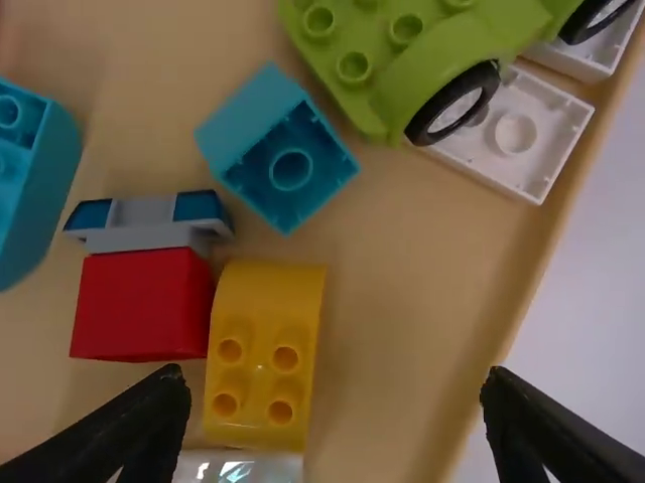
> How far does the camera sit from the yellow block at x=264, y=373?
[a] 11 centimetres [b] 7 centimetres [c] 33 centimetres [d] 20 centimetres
a
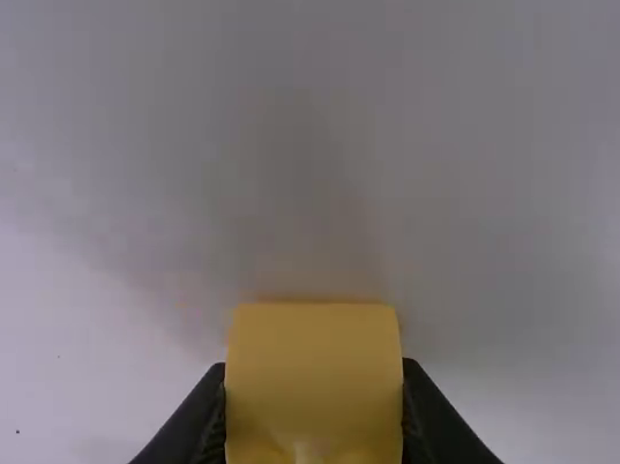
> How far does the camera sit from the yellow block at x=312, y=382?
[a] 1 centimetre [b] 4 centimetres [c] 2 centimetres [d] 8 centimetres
d
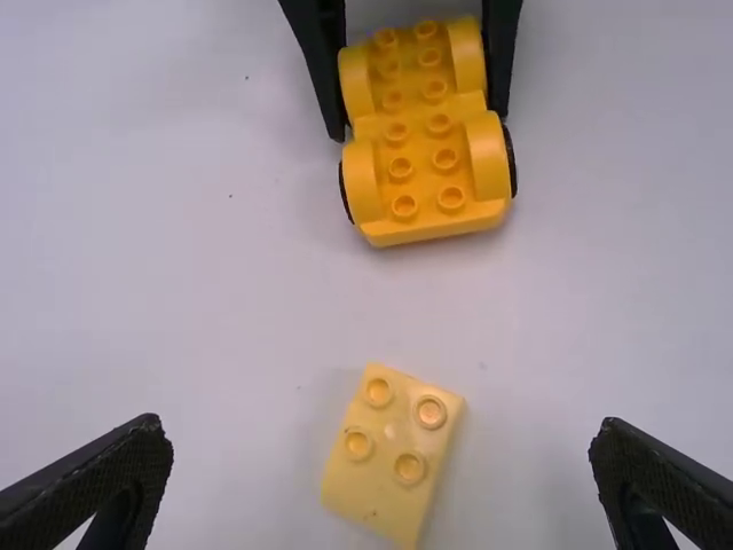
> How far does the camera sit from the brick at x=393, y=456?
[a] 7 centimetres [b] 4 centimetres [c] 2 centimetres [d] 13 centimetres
d
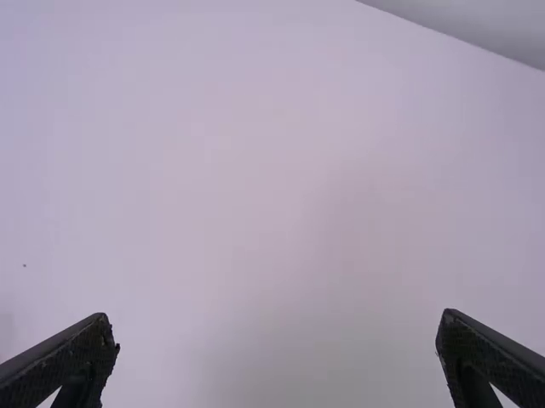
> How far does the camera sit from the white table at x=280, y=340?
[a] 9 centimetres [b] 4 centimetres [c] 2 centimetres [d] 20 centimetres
d
